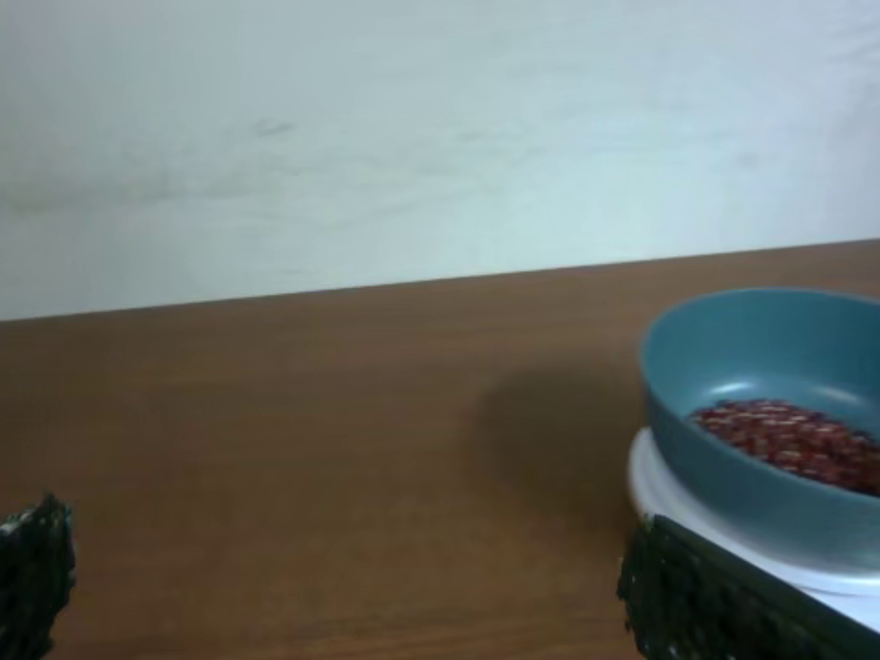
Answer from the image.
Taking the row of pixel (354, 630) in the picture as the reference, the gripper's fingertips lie above it.
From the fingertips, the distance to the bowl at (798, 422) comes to 348 millimetres.
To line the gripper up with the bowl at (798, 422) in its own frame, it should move 251 millimetres right and 122 millimetres down.
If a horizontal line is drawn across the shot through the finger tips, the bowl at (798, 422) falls above it.
